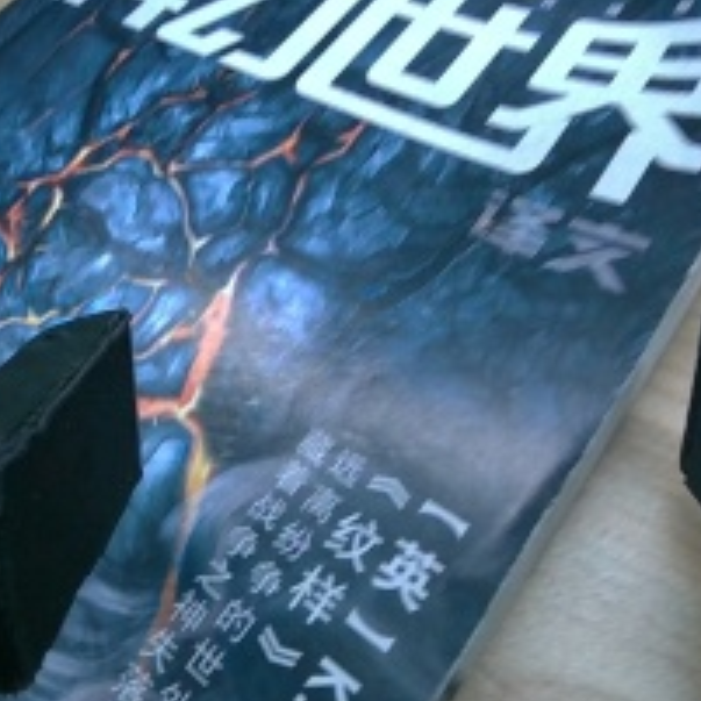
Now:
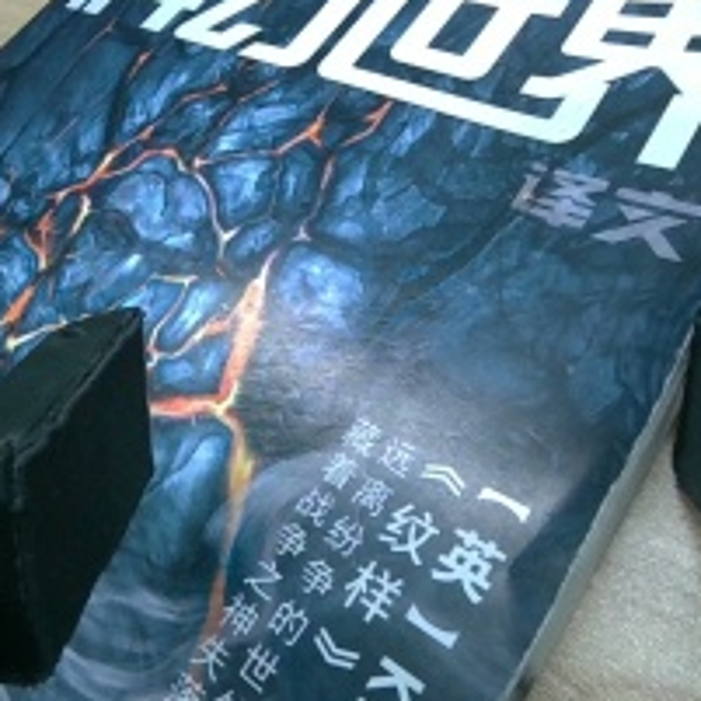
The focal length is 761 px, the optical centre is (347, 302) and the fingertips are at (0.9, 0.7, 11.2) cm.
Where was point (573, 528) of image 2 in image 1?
[507, 545]
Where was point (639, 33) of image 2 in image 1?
[603, 70]
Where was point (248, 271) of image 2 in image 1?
[216, 280]
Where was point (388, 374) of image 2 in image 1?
[344, 388]
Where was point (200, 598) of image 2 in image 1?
[152, 593]
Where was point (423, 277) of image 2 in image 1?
[383, 296]
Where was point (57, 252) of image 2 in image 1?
[26, 243]
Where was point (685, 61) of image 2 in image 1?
[642, 100]
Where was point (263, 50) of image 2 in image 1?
[243, 60]
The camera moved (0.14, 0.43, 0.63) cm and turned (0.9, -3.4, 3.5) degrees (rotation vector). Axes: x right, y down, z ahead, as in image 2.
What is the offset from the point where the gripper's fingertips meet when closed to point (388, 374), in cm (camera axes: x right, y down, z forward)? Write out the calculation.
Same point in image 1: (344, 388)
Lens distortion: small
Corrected for the turn = (344, 388) rotated by (-0.9, 3.4, -3.5) degrees = (395, 399)
Shift in y = 399 - 374 = 25 px
Pixels from centre = 399 - 302 = 97 px
Depth = (focal length * move down - pixels from centre * move ahead) / shift = (761 * 0.43 - 97 * 0.63) / 25 = (327.23 - 61.11) / 25 = 266.12 / 25 = 10.6 cm
Right of the camera = (x - centre x) * depth / focal length = (388 - 347) * 10.6 / 761 = 0.6 cm
Down from the camera = (y - centre y) * depth / focal length = (374 - 302) * 10.6 / 761 = 1.0 cm
Offset = (right, down, depth) - fingertips = (0.6, 1.0, 10.6) - (0.9, 0.7, 11.2) = (-0.3, 0.3, -0.6) cm
Between the fingers? yes
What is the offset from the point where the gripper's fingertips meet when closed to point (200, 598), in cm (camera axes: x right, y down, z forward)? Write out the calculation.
Same point in image 1: (152, 593)
Lens distortion: small
Corrected for the turn = (152, 593) rotated by (-0.9, 3.4, -3.5) degrees = (217, 613)
Shift in x = 217 - 200 = 17 px
Pixels from centre = 217 - 347 = -130 px
Depth = (focal length * move right - pixels from centre * move ahead) / shift = (761 * 0.14 - (-130) * 0.63) / 17 = (106.54 - (-81.9)) / 17 = 188.44 / 17 = 11.1 cm
Right of the camera = (x - centre x) * depth / focal length = (200 - 347) * 11.1 / 761 = -2.1 cm
Down from the camera = (y - centre y) * depth / focal length = (598 - 302) * 11.1 / 761 = 4.3 cm
Offset = (right, down, depth) - fingertips = (-2.1, 4.3, 11.1) - (0.9, 0.7, 11.2) = (-3.0, 3.6, -0.1) cm
Between the fingers? no
